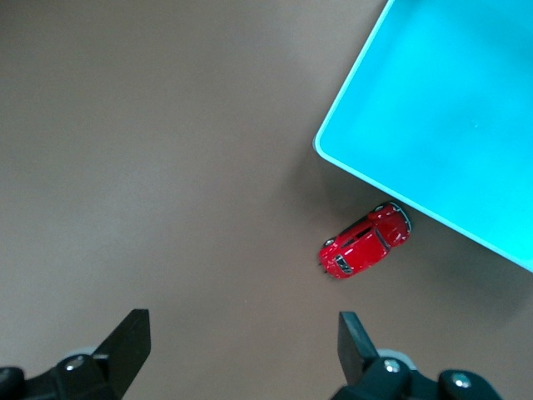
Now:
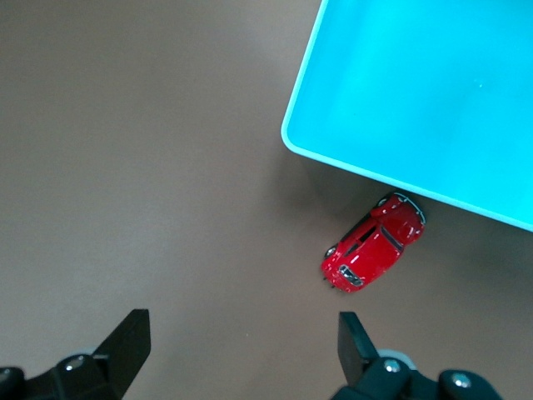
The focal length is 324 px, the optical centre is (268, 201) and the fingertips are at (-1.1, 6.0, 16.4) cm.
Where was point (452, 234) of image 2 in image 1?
[431, 244]
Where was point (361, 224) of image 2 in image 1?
[358, 223]
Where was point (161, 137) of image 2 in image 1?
[201, 121]
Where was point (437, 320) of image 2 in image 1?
[407, 313]
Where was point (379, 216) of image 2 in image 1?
[374, 219]
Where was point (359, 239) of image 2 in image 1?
[355, 236]
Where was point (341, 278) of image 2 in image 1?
[334, 265]
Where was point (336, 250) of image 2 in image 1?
[334, 242]
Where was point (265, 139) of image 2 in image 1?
[291, 138]
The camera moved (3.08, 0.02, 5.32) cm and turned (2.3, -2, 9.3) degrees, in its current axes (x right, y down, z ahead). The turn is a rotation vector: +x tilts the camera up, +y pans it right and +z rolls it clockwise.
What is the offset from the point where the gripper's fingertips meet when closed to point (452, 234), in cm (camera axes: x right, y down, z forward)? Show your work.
Match in image 1: (431, 244)
Lens distortion: small
Corrected for the turn = (431, 244) rotated by (-2.3, 2, -9.3) degrees = (452, 230)
Parallax in y = 230 - 234 = -4 px, too small to triangulate
Depth by eye ~ 32.0 cm
Right of the camera ~ 18.4 cm
Down from the camera ~ 3.3 cm
Offset = (right, down, depth) - fingertips = (18.4, 3.3, 32.0) - (-1.1, 6.0, 16.4) = (19.5, -2.7, 15.6) cm
Between the fingers? no
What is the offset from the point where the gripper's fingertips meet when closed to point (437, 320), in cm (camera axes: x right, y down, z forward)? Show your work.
Match in image 1: (407, 313)
Lens distortion: small
Corrected for the turn = (407, 313) rotated by (-2.3, 2, -9.3) degrees = (441, 304)
Parallax in y = 304 - 320 = -16 px
Pixels from centre = 304 - 201 = 103 px
Depth = (focal length * move down - pixels from centre * move ahead) / parallax = (324 * 0.02 - 103 * 5.32) / (-16) = (6.48 - 547.96) / (-16) = -541.48 / (-16) = 33.8 cm
Right of the camera ~ 17.8 cm
Down from the camera ~ 12.6 cm
Offset = (right, down, depth) - fingertips = (17.8, 12.6, 33.8) - (-1.1, 6.0, 16.4) = (18.9, 6.6, 17.4) cm
Between the fingers? no
